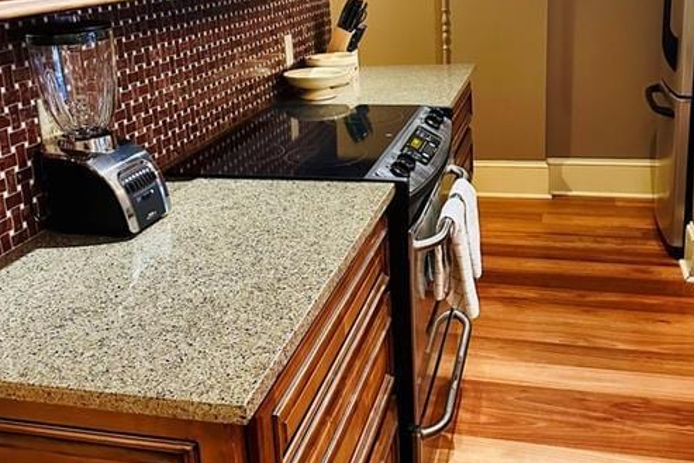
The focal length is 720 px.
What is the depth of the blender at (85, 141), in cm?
130.5
